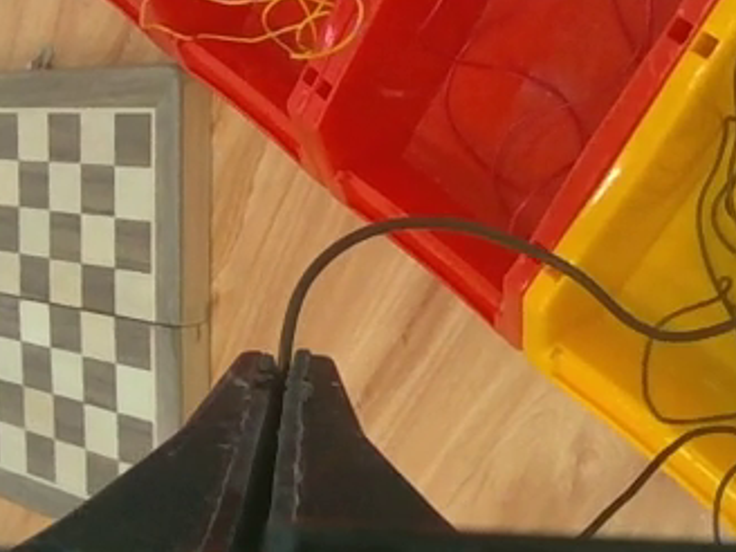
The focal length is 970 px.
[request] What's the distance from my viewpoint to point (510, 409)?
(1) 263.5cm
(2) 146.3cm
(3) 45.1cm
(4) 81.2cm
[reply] 3
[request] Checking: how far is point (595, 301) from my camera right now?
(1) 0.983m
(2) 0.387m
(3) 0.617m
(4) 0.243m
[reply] 2
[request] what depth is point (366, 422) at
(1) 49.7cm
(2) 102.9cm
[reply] 1
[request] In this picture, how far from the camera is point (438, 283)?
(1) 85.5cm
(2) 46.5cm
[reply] 2
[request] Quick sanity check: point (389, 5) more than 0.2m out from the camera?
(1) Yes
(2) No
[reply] 1
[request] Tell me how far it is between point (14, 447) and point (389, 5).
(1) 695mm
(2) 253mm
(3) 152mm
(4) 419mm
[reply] 4
